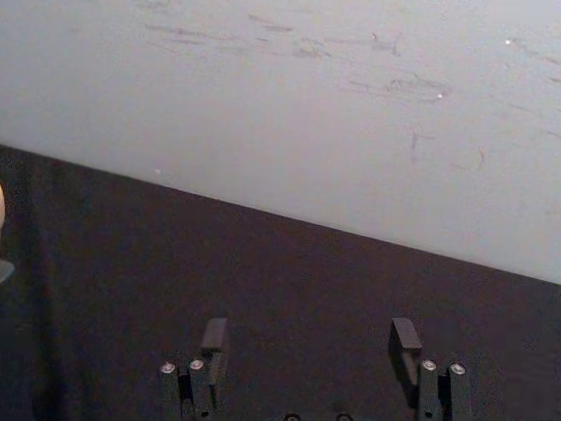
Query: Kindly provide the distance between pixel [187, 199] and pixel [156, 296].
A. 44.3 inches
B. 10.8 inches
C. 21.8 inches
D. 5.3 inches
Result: D
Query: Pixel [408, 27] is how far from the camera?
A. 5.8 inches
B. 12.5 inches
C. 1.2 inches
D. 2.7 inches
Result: B
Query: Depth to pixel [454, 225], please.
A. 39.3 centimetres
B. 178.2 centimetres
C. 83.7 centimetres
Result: A
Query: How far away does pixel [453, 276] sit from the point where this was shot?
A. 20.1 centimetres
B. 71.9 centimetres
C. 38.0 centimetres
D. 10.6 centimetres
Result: C
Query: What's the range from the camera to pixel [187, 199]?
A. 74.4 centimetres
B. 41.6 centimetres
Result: B
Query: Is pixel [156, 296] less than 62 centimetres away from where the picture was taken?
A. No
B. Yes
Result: B
